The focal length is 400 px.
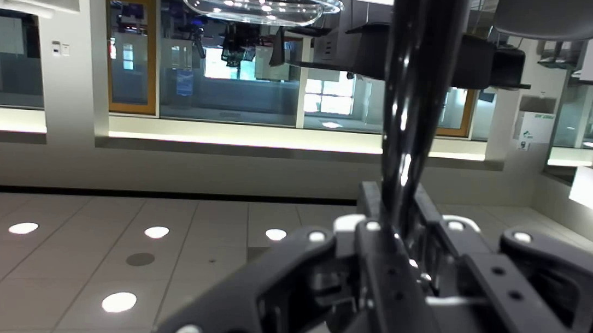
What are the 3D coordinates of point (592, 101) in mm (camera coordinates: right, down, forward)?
(4014, -879, 5238)

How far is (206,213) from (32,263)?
1648 mm

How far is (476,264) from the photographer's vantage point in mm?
98

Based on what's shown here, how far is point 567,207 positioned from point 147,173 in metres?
5.197

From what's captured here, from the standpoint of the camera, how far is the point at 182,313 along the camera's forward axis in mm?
92

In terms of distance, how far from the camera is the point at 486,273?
0.094 m

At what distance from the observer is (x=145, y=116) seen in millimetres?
6034

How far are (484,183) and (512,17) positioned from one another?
193.68 inches

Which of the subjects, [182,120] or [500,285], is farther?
[182,120]

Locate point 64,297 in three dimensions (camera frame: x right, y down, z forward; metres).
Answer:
(-1.601, 0.908, 2.873)

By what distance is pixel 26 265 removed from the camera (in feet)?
10.504

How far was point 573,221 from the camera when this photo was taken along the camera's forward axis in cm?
481.5

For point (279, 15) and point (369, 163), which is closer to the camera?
point (279, 15)

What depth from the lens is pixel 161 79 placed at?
241.12 inches

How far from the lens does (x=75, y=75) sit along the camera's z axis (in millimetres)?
4420

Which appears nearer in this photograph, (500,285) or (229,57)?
(500,285)

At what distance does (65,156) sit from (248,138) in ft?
7.262
